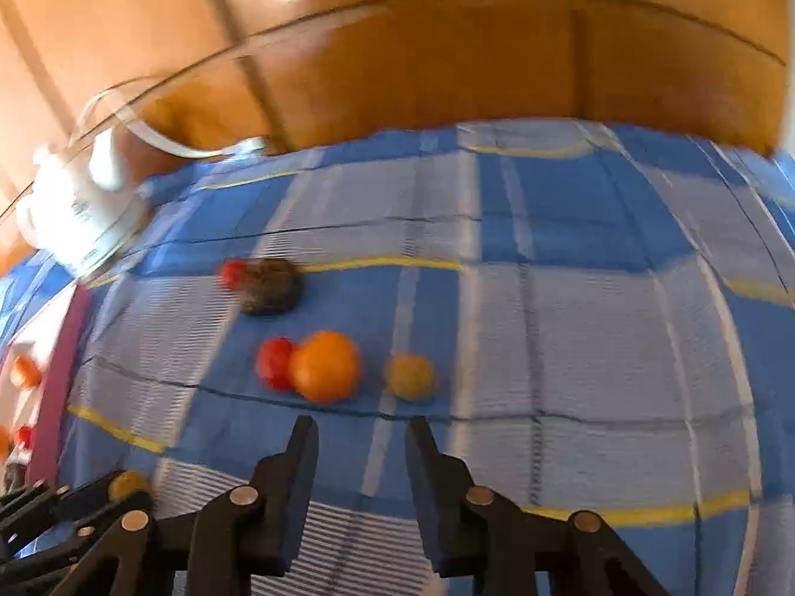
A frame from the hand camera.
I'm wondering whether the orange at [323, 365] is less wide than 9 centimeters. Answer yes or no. Yes
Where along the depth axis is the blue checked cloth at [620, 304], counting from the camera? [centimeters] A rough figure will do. About 18 centimeters
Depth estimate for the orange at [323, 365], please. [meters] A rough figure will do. About 0.18 meters
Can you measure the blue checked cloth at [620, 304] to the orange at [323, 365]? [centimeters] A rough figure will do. About 18 centimeters
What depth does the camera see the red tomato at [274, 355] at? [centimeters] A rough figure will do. About 20 centimeters
